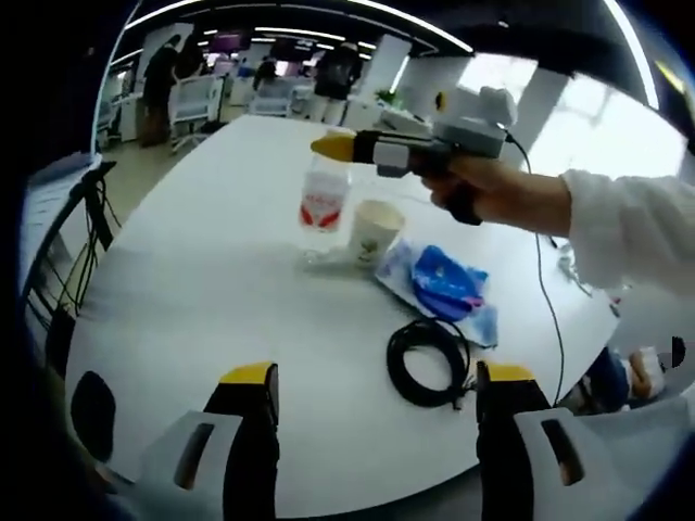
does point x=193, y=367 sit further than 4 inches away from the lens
yes
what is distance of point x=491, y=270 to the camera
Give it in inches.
19 inches
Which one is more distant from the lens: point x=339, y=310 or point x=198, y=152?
point x=198, y=152
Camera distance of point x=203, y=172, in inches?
15 inches
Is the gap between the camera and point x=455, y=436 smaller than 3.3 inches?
no
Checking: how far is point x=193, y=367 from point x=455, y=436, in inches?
11 inches
